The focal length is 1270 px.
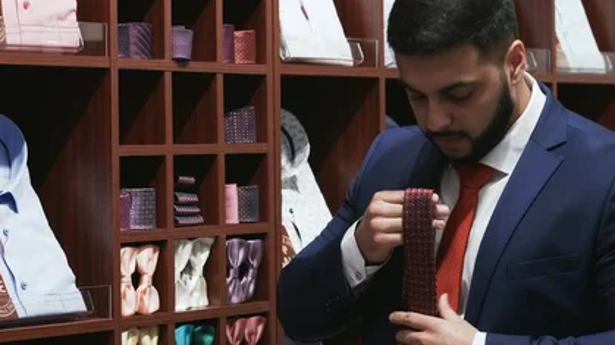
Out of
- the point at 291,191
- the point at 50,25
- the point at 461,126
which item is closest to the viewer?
the point at 461,126

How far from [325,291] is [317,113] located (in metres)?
1.80

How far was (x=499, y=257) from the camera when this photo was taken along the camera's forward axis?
1.96m

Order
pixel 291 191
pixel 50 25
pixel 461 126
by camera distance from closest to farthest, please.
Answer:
1. pixel 461 126
2. pixel 50 25
3. pixel 291 191

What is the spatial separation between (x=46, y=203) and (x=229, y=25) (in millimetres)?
679

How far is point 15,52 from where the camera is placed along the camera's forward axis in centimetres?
295

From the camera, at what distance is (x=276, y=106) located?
3.42m

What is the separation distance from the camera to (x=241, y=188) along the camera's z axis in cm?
341

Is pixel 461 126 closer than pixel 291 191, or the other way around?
pixel 461 126

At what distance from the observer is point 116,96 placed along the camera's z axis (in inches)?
121

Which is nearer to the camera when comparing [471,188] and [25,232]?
[471,188]

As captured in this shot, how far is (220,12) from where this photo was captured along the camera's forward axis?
331 centimetres

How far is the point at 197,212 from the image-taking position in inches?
131

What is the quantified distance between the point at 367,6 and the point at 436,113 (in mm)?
1787

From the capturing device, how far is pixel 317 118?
3872 mm

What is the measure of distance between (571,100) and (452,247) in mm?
2544

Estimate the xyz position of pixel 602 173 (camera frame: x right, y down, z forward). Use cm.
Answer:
(46, 0, 196)

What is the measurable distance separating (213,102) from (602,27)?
1763mm

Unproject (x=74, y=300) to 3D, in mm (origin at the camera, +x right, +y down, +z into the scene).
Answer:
(-564, 309, 3067)

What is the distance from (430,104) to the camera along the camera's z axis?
6.42 feet

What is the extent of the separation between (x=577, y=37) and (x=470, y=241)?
7.92 ft

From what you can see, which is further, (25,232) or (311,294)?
(25,232)

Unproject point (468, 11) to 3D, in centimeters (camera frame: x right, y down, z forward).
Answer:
(24, -24, 191)
